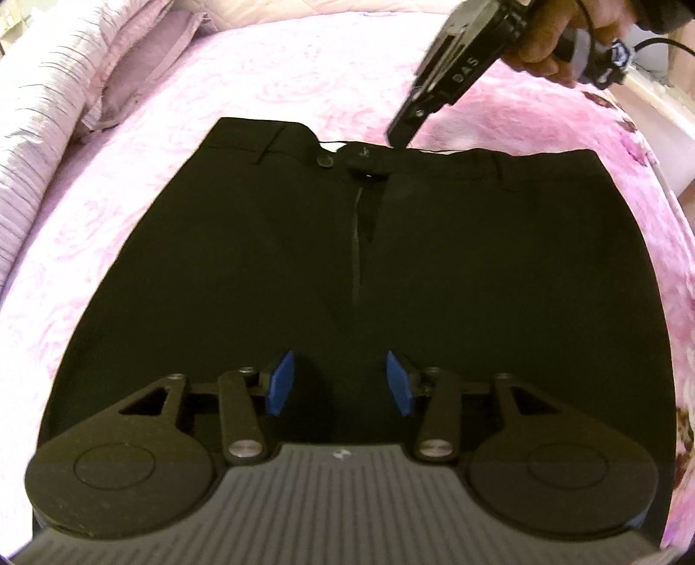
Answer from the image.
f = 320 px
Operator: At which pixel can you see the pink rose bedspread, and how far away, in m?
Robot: (269, 74), 0.399 m
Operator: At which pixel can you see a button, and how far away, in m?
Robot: (325, 161), 0.248 m
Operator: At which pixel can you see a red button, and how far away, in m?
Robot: I'd need a view that shows the red button, and this one doesn't.
